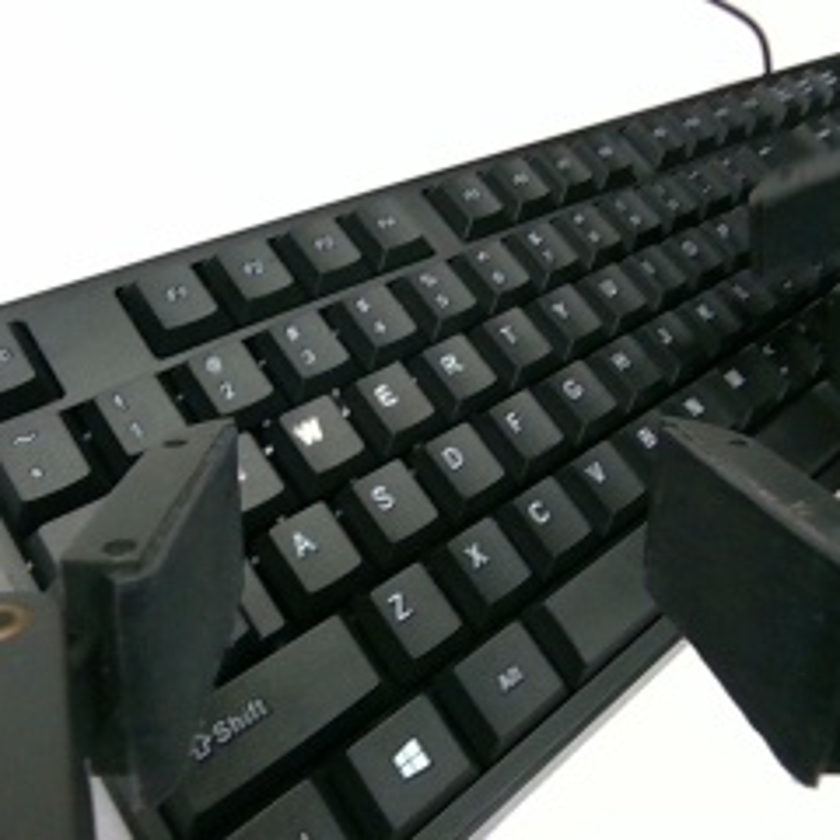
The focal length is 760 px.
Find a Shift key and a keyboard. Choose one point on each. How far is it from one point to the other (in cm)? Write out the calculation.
Shift key: at (278, 715), depth ≈ 12.3 cm
Keyboard: at (449, 337), depth ≈ 17.6 cm
Difference across the image ≈ 7.5 cm
Depth difference = 17.6 − 12.3 = 5.3 cm
Straight-line distance = √(difference across the image² + depth difference²) = √(7.5² + 5.3²) = 9.2 cm
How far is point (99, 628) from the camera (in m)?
0.07
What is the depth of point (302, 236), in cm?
17.3
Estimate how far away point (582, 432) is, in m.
0.17
